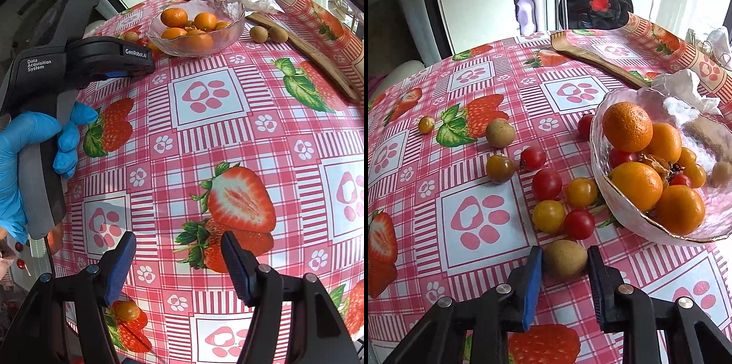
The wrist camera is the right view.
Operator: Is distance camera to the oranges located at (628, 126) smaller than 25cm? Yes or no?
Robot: yes
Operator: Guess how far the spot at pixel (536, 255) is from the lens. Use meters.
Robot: 0.107m
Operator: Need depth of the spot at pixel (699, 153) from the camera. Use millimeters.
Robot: 143mm
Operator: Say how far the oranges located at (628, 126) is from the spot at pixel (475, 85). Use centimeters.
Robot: 22.4cm
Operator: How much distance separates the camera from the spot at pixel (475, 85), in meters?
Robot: 0.241m
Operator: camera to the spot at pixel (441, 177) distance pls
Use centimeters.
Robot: 16.3cm
